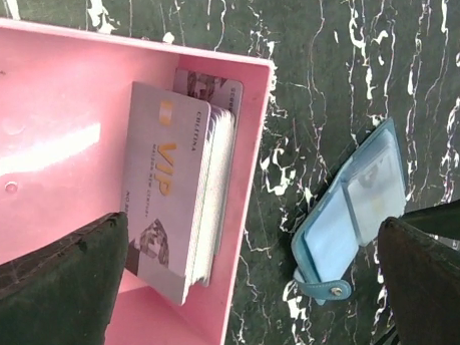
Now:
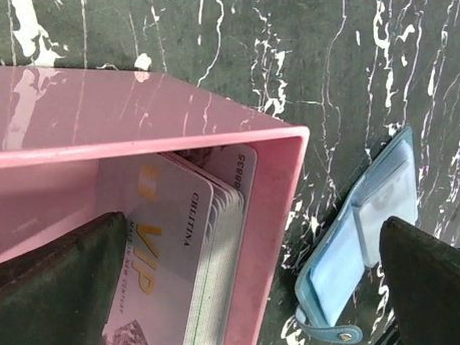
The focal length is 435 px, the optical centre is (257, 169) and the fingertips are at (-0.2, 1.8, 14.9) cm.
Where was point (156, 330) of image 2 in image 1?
[173, 221]
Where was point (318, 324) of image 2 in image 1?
[312, 282]
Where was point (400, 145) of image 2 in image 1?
[383, 134]
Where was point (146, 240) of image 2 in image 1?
[165, 155]
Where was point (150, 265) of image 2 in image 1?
[168, 172]
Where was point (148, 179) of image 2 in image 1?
[166, 109]
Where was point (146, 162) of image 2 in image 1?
[164, 98]
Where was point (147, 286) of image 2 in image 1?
[166, 189]
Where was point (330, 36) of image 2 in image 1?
[311, 33]
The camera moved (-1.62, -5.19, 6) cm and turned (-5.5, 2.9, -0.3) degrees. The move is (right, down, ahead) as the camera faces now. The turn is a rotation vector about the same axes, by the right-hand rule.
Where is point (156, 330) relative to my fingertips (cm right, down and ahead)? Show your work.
Same point in image 1: (173, 221)
Lens distortion: small
Without the rotation = (173, 221) rotated by (5.5, -2.9, 0.3) degrees = (150, 179)
Disparity in y = 179 - 330 = -151 px
Pixels from centre = 179 - 169 = 10 px
Depth = (focal length × move down - pixels from centre × move ahead) / disparity = (435 × (-5.19) - 10 × 6) / (-151) = (-2257.65 - 60) / (-151) = -2317.65 / (-151) = 15.3 cm
Right of the camera = (x - centre x) × depth / focal length = (156 - 257) × 15.3 / 435 = -3.6 cm
Down from the camera = (y - centre y) × depth / focal length = (330 - 169) × 15.3 / 435 = 5.7 cm
Offset = (right, down, depth) - fingertips = (-3.6, 5.7, 15.3) - (-0.2, 1.8, 14.9) = (-3.4, 3.9, 0.4) cm
Would the fingertips close on that exact spot? no
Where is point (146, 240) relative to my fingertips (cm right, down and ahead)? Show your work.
Same point in image 1: (165, 155)
Lens distortion: small
Without the rotation = (165, 155) rotated by (5.5, -2.9, 0.3) degrees = (141, 112)
Disparity in y = 112 - 240 = -128 px
Pixels from centre = 112 - 169 = -57 px
Depth = (focal length × move down - pixels from centre × move ahead) / disparity = (435 × (-5.19) - (-57) × 6) / (-128) = (-2257.65 - (-342)) / (-128) = -1915.65 / (-128) = 15.0 cm
Right of the camera = (x - centre x) × depth / focal length = (146 - 257) × 15.0 / 435 = -3.8 cm
Down from the camera = (y - centre y) × depth / focal length = (240 - 169) × 15.0 / 435 = 2.4 cm
Offset = (right, down, depth) - fingertips = (-3.8, 2.4, 15.0) - (-0.2, 1.8, 14.9) = (-3.6, 0.6, 0.1) cm
Would the fingertips close on that exact spot? maybe
